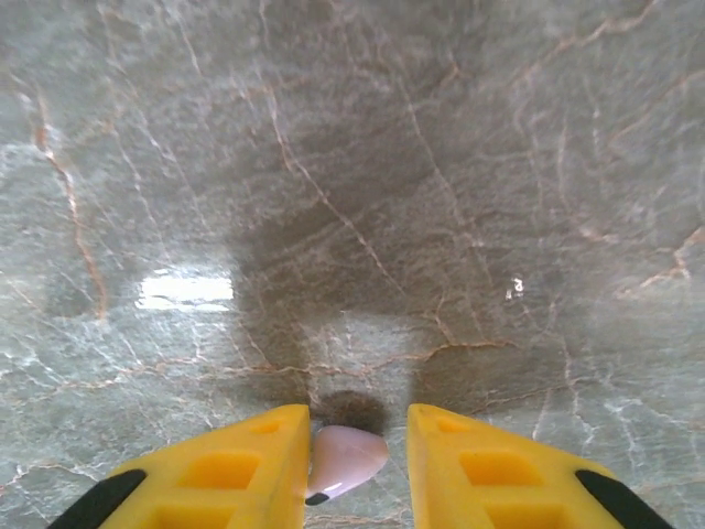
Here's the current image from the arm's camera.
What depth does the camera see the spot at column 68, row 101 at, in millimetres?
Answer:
Roughly 67 millimetres
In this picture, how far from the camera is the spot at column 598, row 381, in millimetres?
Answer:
Roughly 89 millimetres
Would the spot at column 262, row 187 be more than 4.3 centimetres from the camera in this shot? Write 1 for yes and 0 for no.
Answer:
1
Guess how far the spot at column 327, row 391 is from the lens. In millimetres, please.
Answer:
Roughly 93 millimetres
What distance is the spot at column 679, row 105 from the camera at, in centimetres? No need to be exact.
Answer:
Roughly 6 centimetres
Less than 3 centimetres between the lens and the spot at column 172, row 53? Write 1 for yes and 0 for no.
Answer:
0
